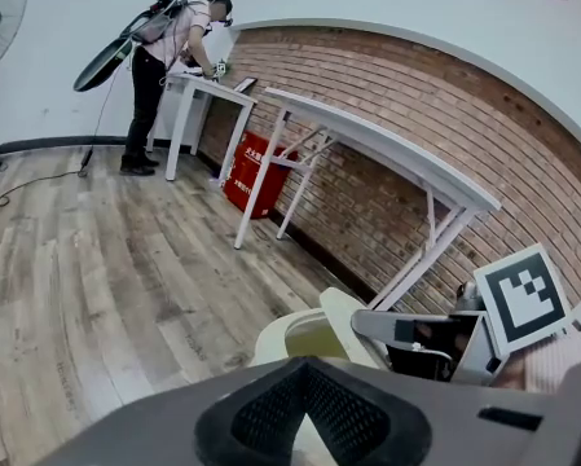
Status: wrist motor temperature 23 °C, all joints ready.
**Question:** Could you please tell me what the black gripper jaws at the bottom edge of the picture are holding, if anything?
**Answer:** The black jaws at the bottom edge don't appear to be holding anything.

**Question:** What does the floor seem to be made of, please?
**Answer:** The floor seems to be made of wood or wood-look planks.

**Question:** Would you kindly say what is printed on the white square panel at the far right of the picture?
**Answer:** It is a black-and-white square marker pattern.

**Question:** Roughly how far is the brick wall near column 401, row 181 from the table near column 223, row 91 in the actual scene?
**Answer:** 131.7 cm

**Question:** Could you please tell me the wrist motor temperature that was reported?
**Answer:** The reported wrist motor temperature is 23 °C.

